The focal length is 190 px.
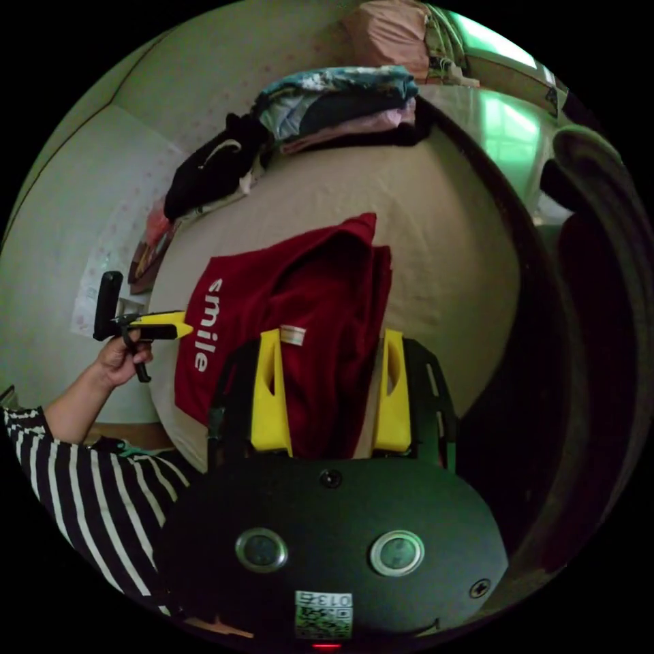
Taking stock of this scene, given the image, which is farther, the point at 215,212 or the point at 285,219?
the point at 215,212

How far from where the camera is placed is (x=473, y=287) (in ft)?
0.538

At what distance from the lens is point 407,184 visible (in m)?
0.216

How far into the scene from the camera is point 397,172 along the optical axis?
228 millimetres

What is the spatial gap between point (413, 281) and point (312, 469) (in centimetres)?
19.8

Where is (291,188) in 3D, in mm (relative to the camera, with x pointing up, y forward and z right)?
(293, 319, -78)

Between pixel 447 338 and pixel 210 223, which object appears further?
pixel 210 223

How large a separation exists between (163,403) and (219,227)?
18.70 inches

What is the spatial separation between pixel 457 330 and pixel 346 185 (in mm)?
276

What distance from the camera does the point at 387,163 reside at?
9.40 inches

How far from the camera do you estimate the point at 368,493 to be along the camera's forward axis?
0.041m

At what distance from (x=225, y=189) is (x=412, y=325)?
1.883 ft

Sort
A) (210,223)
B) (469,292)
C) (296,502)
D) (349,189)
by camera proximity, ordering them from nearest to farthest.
(296,502)
(469,292)
(349,189)
(210,223)

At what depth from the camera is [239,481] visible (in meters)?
0.043

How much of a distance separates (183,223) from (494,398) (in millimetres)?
1063

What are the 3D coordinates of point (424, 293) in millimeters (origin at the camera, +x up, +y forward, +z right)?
(41, 185, 100)

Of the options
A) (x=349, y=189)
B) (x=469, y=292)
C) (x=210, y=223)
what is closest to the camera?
(x=469, y=292)

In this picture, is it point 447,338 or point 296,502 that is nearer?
point 296,502

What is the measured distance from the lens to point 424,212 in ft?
0.654

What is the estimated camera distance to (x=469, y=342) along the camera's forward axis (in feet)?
0.518

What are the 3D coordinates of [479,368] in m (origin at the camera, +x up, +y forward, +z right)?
(-0.033, 0.149, 0.144)

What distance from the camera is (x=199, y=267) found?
40.6 cm

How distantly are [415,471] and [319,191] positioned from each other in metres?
0.376
